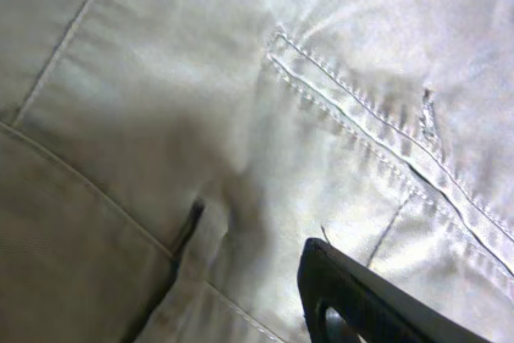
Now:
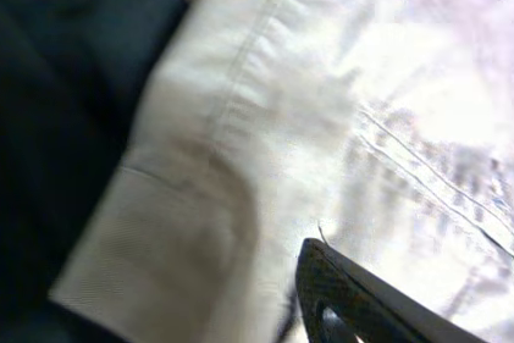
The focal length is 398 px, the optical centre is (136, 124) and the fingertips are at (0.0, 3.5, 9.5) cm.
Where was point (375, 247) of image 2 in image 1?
[286, 188]
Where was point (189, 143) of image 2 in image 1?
[27, 57]
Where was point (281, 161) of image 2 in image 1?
[160, 82]
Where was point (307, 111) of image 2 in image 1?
[202, 26]
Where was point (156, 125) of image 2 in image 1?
out of view
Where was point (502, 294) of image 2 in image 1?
[426, 233]
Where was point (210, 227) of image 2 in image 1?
[45, 165]
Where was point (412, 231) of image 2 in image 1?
[330, 168]
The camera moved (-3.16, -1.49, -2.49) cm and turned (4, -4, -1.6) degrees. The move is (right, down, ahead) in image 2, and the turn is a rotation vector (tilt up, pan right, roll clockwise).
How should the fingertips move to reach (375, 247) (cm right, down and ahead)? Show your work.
Match in image 1: (286, 188)
Lens distortion: small
Without the rotation = (286, 188) rotated by (-4, 4, 1.6) degrees = (319, 224)
Disparity in x = 319 - 375 = -56 px
Pixels from centre = 319 - 136 = 183 px
Depth = (focal length * move right - pixels from centre * move ahead) / disparity = (398 * (-3.16) - 183 * (-2.49)) / (-56) = (-1257.68 - (-455.67)) / (-56) = -802.01 / (-56) = 14.3 cm
Right of the camera = (x - centre x) * depth / focal length = (375 - 136) * 14.3 / 398 = 8.6 cm
Down from the camera = (y - centre y) * depth / focal length = (247 - 124) * 14.3 / 398 = 4.4 cm
From the fingertips = (right, down, depth) - fingertips = (8.6, 4.4, 14.3) - (0.0, 3.5, 9.5) = (8.6, 0.9, 4.8) cm
Between the fingers? no
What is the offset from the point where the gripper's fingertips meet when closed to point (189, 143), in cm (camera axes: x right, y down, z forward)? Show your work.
Match in image 1: (27, 57)
Lens distortion: small
Without the rotation = (27, 57) rotated by (-4, 4, 1.6) degrees = (59, 84)
Disparity in x = 59 - 189 = -130 px
Pixels from centre = 59 - 136 = -77 px
Depth = (focal length * move right - pixels from centre * move ahead) / disparity = (398 * (-3.16) - (-77) * (-2.49)) / (-130) = (-1257.68 - 191.73) / (-130) = -1449.41 / (-130) = 11.1 cm
Right of the camera = (x - centre x) * depth / focal length = (189 - 136) * 11.1 / 398 = 1.5 cm
Down from the camera = (y - centre y) * depth / focal length = (143 - 124) * 11.1 / 398 = 0.5 cm
From the fingertips = (right, down, depth) - fingertips = (1.5, 0.5, 11.1) - (0.0, 3.5, 9.5) = (1.5, -3.0, 1.6) cm
Between the fingers? no
